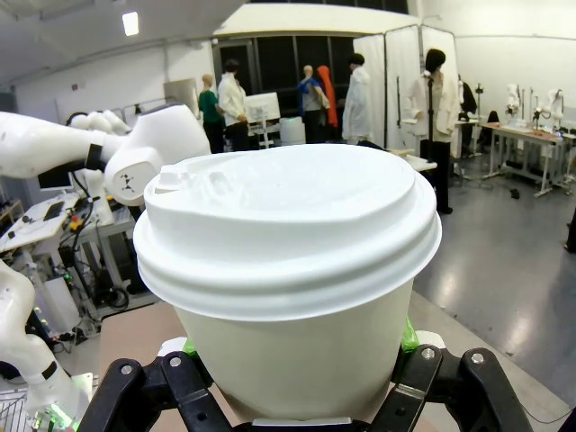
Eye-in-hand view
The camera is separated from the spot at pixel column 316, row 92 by 534 cm.
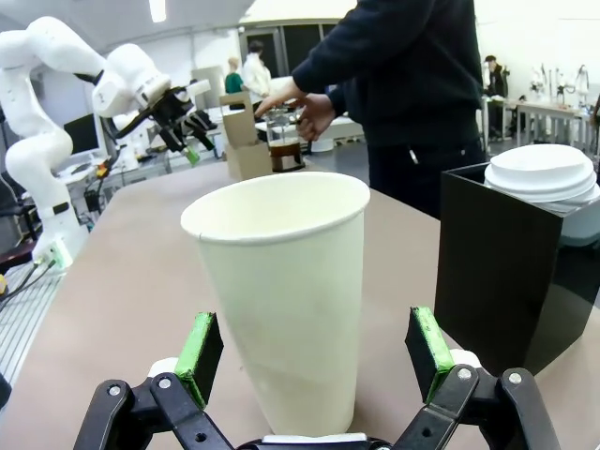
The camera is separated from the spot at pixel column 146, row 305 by 39 cm.
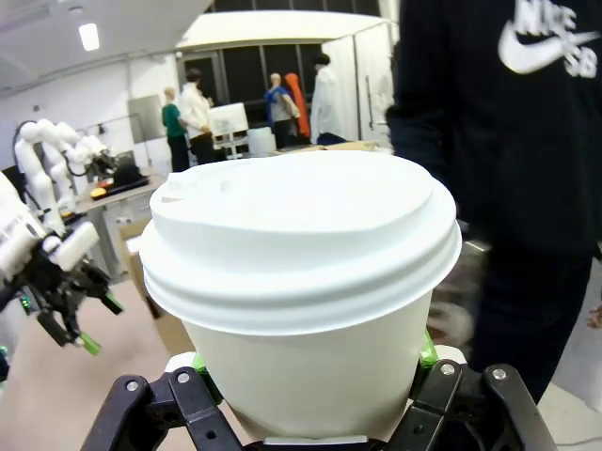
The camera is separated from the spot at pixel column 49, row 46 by 297 cm.
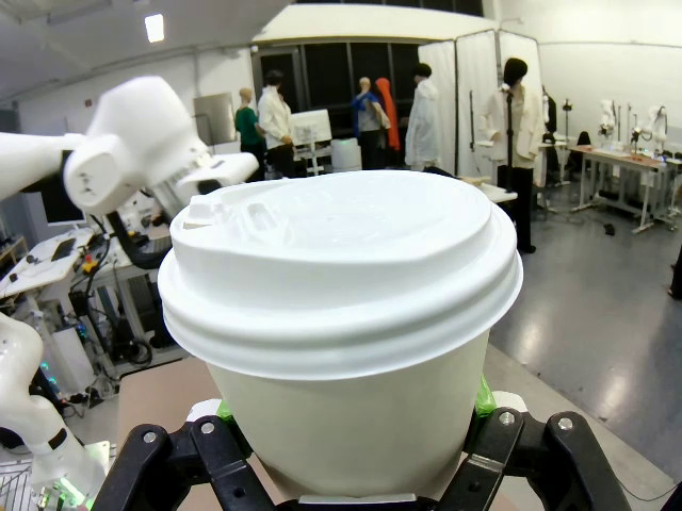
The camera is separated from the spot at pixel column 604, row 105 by 386 cm.
